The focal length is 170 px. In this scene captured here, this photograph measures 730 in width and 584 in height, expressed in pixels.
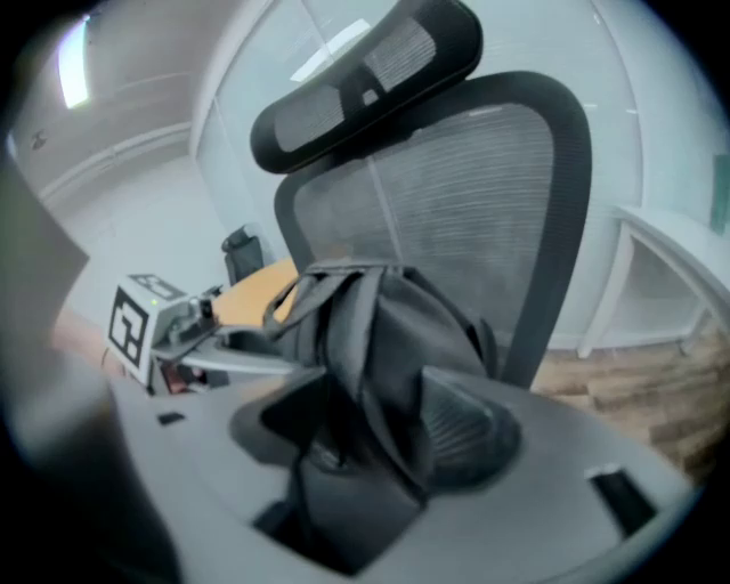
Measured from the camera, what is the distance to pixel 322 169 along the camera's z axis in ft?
0.870

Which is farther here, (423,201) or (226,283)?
(226,283)

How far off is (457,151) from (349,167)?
16.2 cm

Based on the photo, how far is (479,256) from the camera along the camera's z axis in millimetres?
192

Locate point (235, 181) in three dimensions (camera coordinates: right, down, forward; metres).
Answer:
(-1.138, -0.908, 1.111)

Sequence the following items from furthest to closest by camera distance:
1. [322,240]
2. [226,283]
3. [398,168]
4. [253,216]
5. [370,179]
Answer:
[226,283], [253,216], [322,240], [370,179], [398,168]

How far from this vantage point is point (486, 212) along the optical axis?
0.168 meters

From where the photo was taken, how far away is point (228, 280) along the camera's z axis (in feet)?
6.333

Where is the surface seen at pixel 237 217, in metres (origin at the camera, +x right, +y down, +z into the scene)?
(-1.299, -0.703, 1.394)

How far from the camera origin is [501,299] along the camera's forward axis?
190mm

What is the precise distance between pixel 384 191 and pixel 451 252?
0.129 meters

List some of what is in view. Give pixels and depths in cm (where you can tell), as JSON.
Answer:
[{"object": "bag", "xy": [388, 332]}, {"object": "backrest", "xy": [480, 184], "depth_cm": 15.9}]

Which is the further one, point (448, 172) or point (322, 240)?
point (322, 240)

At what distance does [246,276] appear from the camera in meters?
1.505

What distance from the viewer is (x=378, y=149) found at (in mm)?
205

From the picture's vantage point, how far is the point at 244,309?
1.536 ft

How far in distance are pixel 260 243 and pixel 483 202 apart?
1724 millimetres

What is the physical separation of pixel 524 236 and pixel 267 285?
0.739 meters
